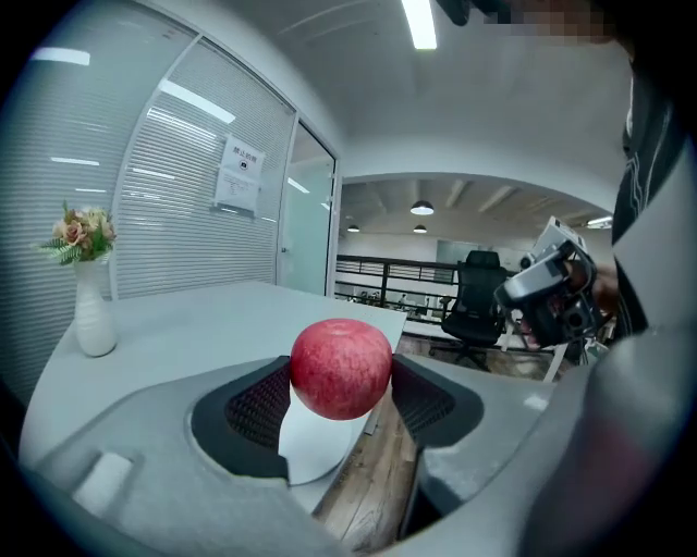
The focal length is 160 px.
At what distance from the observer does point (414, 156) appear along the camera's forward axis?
1765mm

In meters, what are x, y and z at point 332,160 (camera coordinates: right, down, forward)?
(-0.201, -1.632, 2.008)

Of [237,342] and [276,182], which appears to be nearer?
[237,342]

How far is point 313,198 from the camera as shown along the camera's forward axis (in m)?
1.781

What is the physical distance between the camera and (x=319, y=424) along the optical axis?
0.161 meters

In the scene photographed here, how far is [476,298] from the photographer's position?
1427mm

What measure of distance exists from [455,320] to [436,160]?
75.31 inches

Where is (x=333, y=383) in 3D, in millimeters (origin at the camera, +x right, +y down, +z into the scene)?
(-7, 55, 76)

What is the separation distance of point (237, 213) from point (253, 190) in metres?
0.211

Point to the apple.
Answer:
(340,368)

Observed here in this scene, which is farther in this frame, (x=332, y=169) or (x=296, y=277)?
(x=332, y=169)

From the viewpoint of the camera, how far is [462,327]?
4.083 feet

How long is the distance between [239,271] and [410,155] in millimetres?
2347

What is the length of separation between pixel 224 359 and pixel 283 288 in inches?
28.18

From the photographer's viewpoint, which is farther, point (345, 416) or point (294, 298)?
point (294, 298)

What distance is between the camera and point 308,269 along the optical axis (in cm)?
191.6

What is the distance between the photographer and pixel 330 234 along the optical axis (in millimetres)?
2214

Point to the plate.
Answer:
(315,442)

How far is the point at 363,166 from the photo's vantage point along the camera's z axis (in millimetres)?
2054
